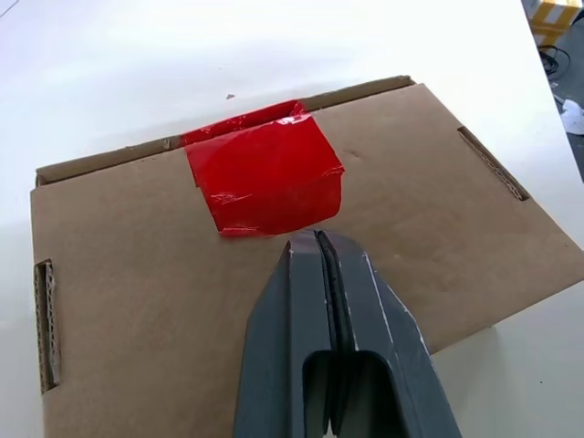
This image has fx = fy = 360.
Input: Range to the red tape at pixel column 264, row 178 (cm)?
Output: 11.2 cm
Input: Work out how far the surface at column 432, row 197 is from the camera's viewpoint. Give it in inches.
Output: 4.5 in
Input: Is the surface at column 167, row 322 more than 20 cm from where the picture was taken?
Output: nope
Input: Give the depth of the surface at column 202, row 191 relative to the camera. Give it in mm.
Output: 111 mm
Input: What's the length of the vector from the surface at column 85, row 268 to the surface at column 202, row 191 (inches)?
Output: 1.6 in
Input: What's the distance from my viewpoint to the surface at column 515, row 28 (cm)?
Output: 29.3 cm
